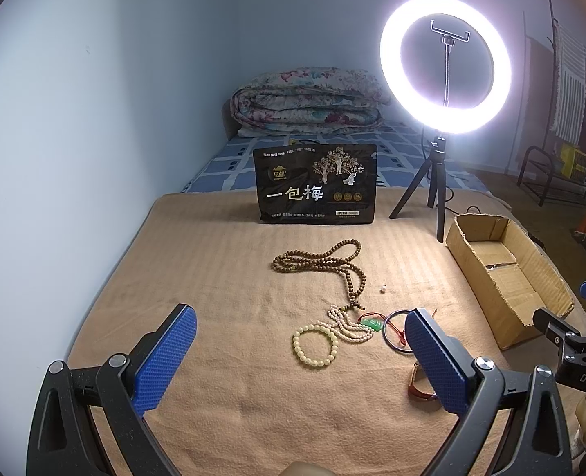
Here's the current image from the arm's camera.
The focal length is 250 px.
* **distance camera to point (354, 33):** 110 cm.
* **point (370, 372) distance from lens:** 26 cm.
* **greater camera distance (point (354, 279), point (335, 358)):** Point (354, 279).
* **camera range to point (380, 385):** 24 cm.
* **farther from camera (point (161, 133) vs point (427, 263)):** Point (161, 133).
